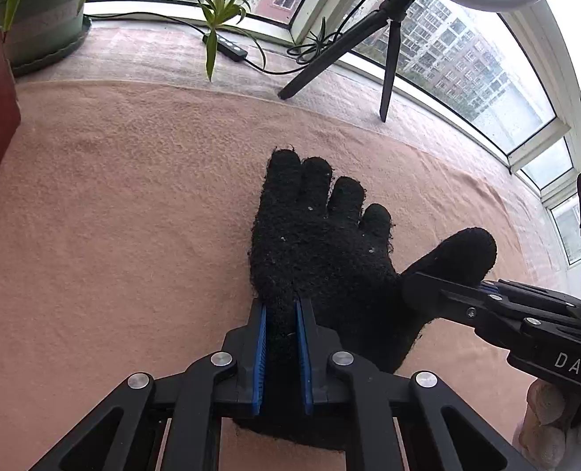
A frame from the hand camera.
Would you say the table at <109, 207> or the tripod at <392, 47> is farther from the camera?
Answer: the tripod
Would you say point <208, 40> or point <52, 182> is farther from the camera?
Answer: point <208, 40>
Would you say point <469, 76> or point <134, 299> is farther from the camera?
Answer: point <469, 76>
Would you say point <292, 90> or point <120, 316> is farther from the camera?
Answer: point <292, 90>
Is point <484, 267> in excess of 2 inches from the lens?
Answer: yes
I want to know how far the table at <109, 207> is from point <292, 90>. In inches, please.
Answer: 9.3 inches
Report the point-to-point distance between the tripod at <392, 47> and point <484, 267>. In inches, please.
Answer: 11.9 inches
